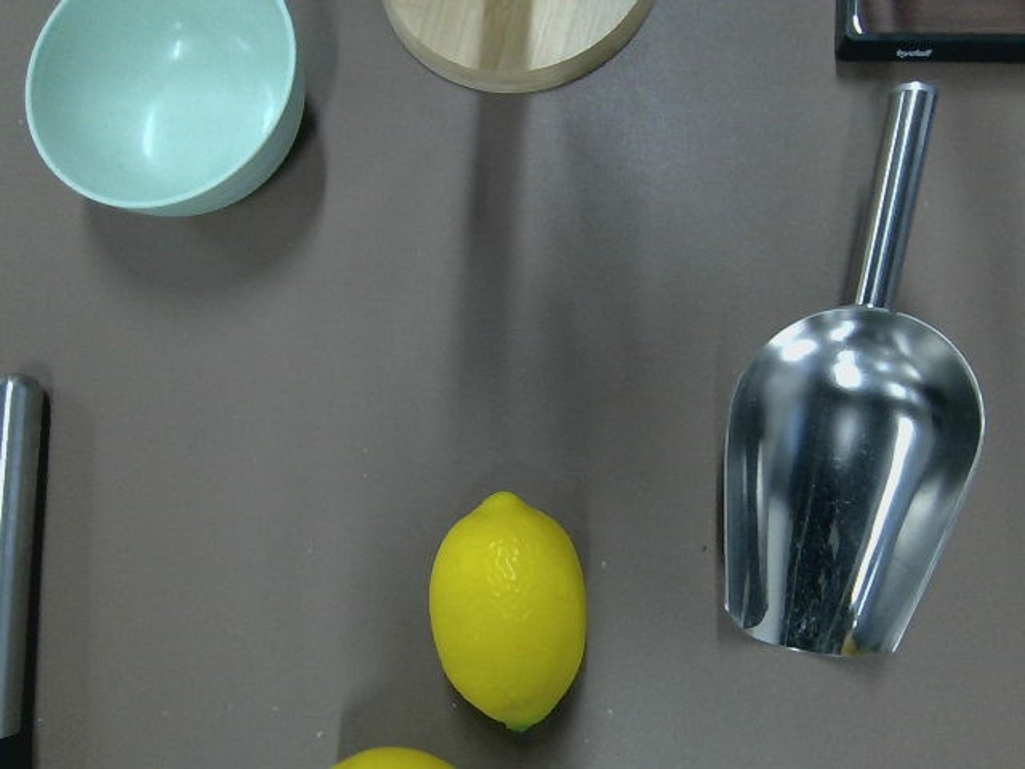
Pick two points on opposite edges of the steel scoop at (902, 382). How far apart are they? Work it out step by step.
Real size ≈ 8.6 cm
Opposite edges: (772, 337), (984, 411)
Size in pixels = √((984 - 772)² + (411 - 337)²) = 225 px
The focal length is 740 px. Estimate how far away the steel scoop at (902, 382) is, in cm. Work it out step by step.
Distance from the camera = focal length · real size / size in pixels = 740 · 8.6 / 225 = 28.3 cm
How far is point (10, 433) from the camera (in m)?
0.366
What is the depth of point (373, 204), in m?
0.381
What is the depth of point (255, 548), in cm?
36.1
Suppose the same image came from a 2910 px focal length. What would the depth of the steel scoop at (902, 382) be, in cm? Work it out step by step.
Distance from the camera = focal length · real size / size in pixels = 2910 · 8.6 / 225 = 111.2 cm
